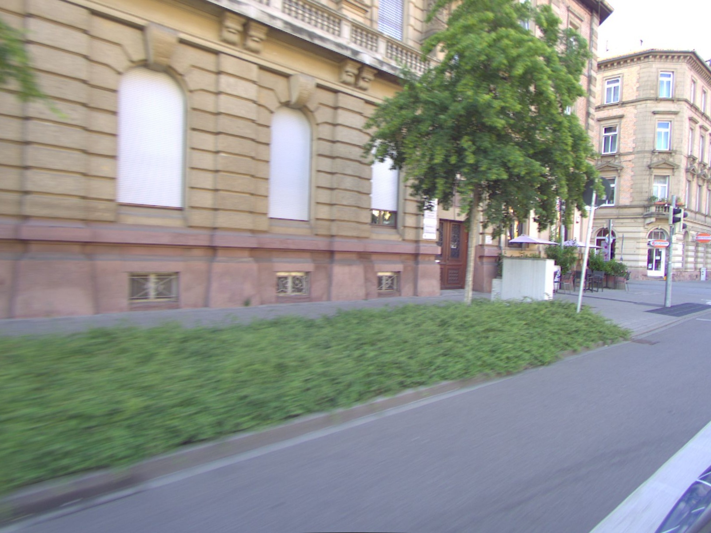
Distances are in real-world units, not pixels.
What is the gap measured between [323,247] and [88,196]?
18.0ft

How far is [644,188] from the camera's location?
3174 cm

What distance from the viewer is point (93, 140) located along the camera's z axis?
836 cm

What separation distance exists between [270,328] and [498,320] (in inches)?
144

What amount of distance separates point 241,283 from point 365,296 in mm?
3750

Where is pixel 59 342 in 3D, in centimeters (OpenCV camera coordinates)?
(-316, 78, 472)

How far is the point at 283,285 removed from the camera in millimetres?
11248

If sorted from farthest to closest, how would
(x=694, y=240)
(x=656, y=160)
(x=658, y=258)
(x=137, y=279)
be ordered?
(x=658, y=258) > (x=694, y=240) > (x=656, y=160) > (x=137, y=279)

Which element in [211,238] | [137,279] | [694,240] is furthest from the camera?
[694,240]

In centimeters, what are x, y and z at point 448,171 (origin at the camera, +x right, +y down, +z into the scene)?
(184, -181, 868)

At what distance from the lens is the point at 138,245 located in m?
9.01

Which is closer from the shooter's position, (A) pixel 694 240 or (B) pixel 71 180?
(B) pixel 71 180

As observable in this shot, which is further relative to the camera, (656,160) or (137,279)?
(656,160)

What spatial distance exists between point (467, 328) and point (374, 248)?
256 inches

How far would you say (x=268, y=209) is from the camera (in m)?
11.1

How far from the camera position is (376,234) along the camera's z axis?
1325 centimetres

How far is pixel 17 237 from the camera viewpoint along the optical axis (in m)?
7.72

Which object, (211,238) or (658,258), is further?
(658,258)

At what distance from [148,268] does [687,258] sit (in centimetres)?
3876

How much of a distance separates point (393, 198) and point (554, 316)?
709 cm

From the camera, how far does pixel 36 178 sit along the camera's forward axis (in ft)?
25.3

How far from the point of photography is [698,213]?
34.3 m

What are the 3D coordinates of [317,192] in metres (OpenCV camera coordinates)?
(-1.03, -1.88, 11.70)
